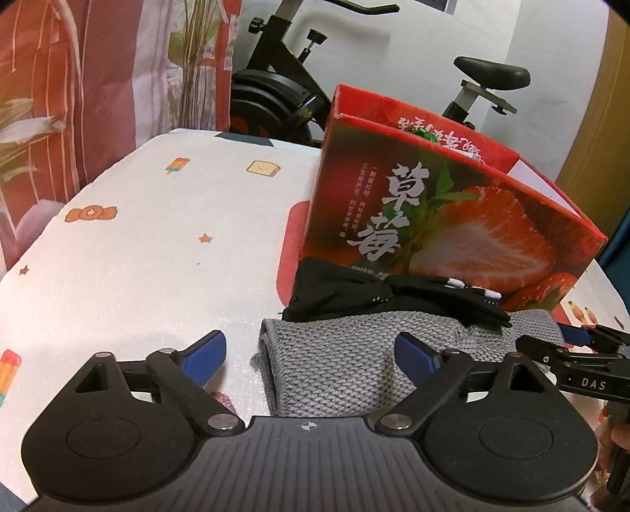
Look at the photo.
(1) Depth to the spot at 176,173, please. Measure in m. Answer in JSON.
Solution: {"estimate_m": 0.330}
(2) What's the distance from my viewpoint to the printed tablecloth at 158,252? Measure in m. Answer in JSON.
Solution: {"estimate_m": 0.227}
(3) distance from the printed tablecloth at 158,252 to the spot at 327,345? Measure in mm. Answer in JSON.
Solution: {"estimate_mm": 165}
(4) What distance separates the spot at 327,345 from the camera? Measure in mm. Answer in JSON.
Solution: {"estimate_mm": 157}
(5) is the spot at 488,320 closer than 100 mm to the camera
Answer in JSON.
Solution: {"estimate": false}
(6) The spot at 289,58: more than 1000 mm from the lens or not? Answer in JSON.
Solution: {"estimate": false}
